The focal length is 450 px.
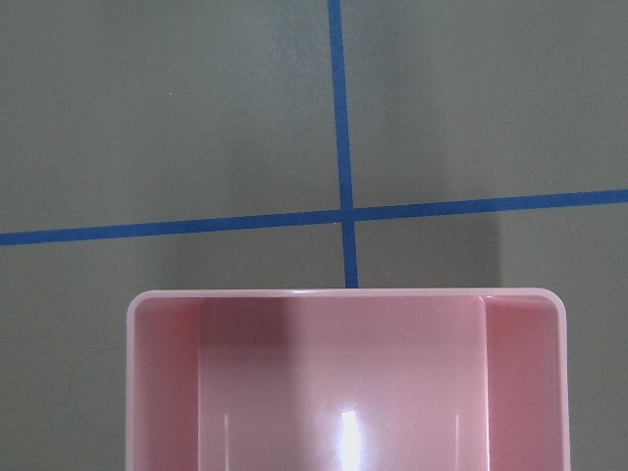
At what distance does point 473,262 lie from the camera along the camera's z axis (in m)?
0.355

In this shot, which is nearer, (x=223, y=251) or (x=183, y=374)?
(x=183, y=374)

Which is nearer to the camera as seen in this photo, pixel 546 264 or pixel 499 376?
pixel 499 376

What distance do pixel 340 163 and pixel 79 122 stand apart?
0.218m

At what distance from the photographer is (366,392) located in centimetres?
35.2

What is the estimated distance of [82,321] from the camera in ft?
1.211

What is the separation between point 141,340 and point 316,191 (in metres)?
0.170

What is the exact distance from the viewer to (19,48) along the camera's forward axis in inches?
14.95

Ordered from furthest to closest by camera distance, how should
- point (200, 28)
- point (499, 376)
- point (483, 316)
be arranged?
point (200, 28)
point (483, 316)
point (499, 376)

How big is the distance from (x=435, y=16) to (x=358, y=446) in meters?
0.345

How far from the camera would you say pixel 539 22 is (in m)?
0.358

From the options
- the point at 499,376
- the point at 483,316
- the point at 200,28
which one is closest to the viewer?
the point at 499,376

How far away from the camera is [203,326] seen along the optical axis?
36.0 centimetres

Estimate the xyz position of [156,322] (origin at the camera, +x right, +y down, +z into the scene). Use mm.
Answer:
(-100, 56, 287)

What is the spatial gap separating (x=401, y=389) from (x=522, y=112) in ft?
0.775

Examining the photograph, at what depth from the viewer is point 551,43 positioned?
1.172 feet

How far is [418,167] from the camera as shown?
1.180 feet

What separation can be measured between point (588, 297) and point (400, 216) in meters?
0.157

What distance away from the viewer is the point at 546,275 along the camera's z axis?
0.352 meters

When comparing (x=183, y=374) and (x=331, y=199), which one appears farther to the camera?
(x=331, y=199)

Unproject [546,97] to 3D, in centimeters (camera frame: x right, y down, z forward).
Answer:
(18.1, -10.7, 35.6)

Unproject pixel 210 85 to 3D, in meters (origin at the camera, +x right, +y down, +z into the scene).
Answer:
(-0.085, -0.121, 0.370)

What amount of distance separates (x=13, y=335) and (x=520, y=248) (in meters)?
0.415
